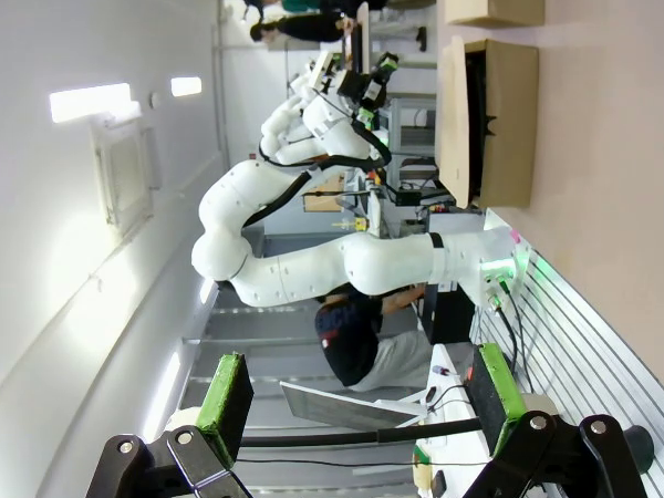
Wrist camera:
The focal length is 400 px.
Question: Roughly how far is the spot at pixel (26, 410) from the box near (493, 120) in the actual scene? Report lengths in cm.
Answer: 221.5 centimeters

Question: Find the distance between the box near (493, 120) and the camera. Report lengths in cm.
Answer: 50.5 centimeters

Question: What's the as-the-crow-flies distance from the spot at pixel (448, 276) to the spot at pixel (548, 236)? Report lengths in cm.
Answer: 38.3 centimeters

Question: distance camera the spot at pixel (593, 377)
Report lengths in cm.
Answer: 56.2 centimeters

